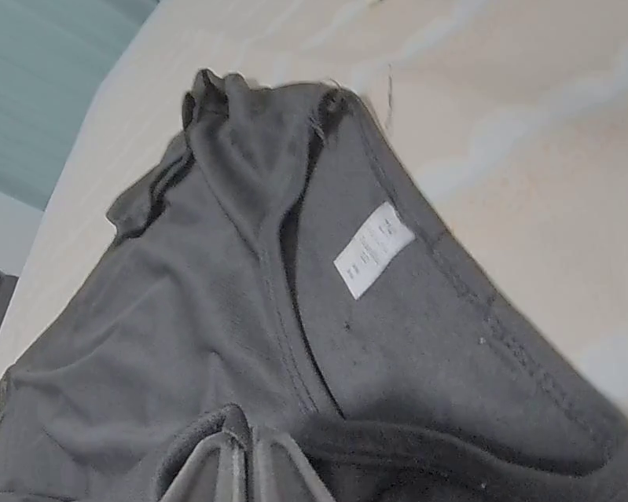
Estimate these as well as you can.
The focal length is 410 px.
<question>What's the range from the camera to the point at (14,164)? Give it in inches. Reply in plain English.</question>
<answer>Seen from the camera, the point at (14,164) lies at a depth of 74.6 inches.</answer>
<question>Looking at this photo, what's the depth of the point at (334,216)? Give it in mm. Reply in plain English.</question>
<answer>From the viewpoint of this photo, the point at (334,216) is 168 millimetres away.</answer>
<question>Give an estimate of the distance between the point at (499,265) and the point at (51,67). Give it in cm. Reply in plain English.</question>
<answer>A straight line from the point at (499,265) to the point at (51,67) would be 202.2 centimetres long.</answer>
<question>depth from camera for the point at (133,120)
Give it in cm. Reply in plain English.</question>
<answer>Measured from the camera, the point at (133,120) is 53.1 centimetres away.</answer>
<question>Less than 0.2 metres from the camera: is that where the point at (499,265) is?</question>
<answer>Yes</answer>
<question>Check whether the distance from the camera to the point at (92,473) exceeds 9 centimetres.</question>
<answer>Yes</answer>
